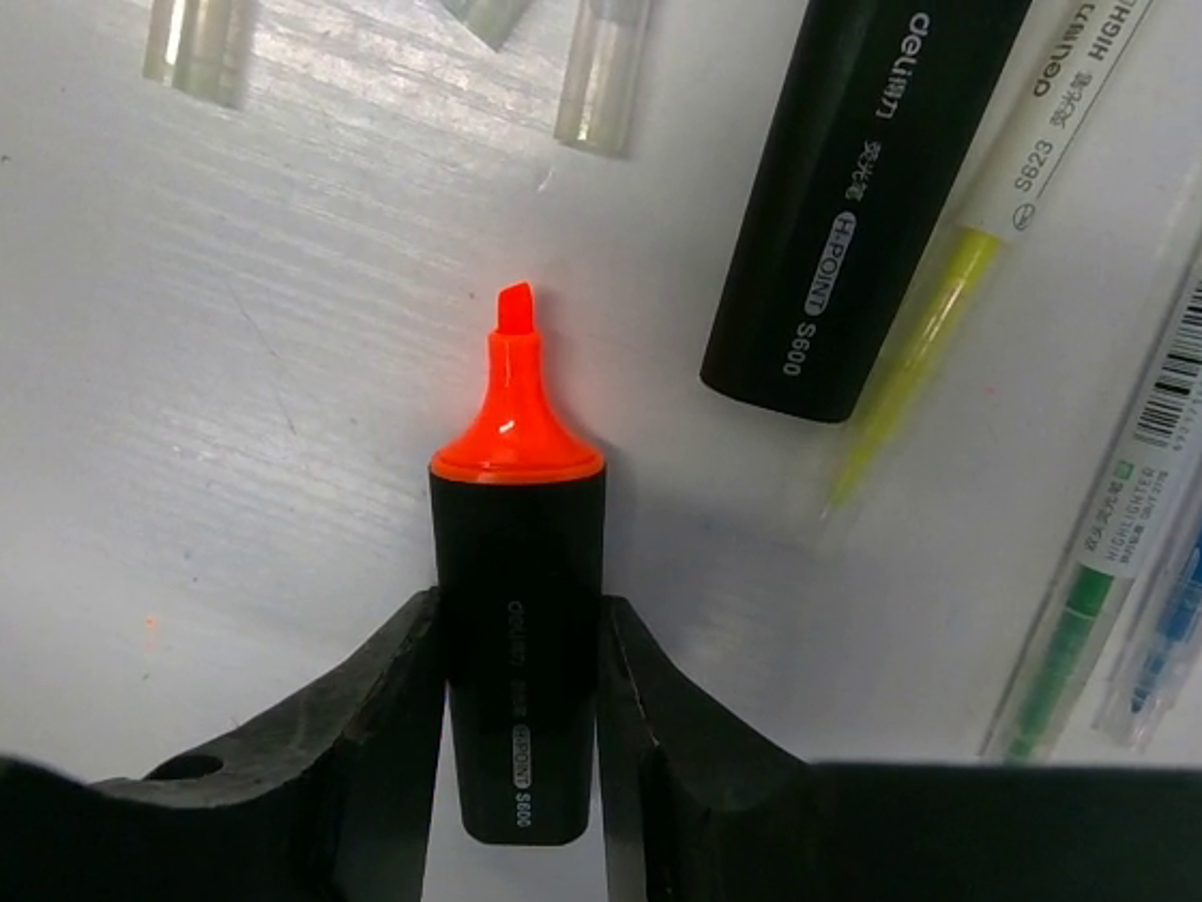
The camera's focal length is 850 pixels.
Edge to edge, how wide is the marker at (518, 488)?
My estimate is 2.6 cm.
